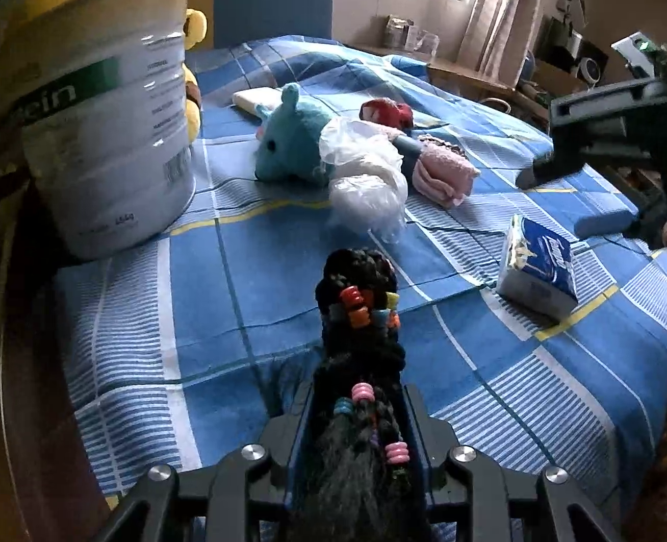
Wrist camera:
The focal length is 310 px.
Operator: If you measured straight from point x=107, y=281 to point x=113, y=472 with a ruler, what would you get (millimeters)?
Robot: I get 111 millimetres.
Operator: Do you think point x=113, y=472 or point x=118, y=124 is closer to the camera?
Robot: Point x=113, y=472, by the look of it.
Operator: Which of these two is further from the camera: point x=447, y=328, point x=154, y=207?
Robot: It would be point x=154, y=207.
